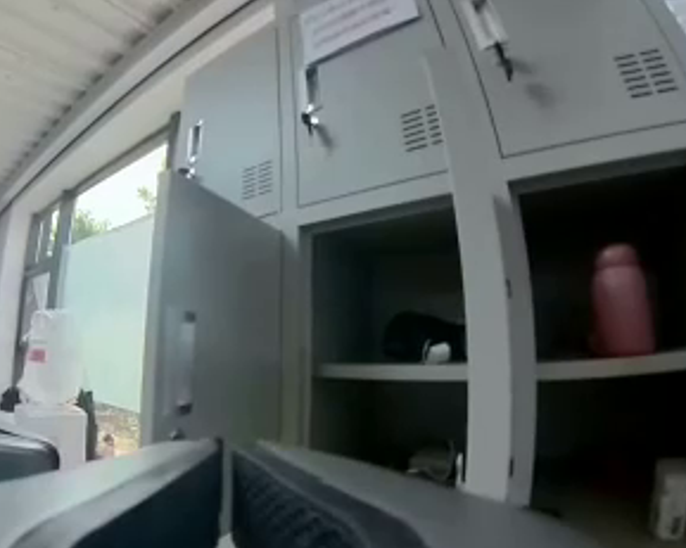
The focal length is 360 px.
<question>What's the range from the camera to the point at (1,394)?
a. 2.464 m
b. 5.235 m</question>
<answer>a. 2.464 m</answer>
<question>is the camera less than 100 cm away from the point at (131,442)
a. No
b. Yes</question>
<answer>a. No</answer>
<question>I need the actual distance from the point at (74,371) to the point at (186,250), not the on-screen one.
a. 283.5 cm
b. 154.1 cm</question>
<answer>b. 154.1 cm</answer>
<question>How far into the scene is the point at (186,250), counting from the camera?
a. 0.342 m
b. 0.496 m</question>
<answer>a. 0.342 m</answer>
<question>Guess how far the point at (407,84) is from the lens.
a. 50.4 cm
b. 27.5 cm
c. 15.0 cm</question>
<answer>a. 50.4 cm</answer>
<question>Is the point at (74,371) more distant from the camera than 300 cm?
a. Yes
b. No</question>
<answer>b. No</answer>
